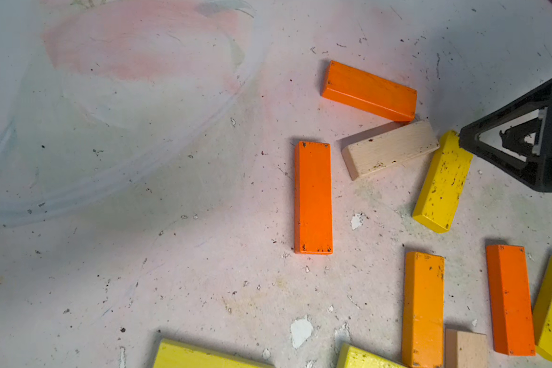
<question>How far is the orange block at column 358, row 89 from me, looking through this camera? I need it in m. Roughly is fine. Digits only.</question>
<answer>0.29</answer>
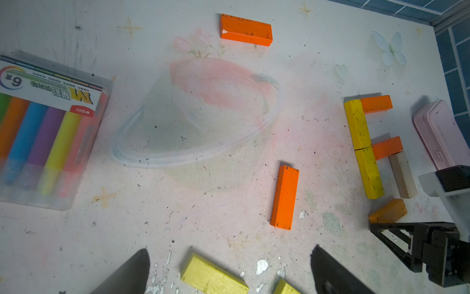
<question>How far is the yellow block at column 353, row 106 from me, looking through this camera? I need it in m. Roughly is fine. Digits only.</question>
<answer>0.31</answer>
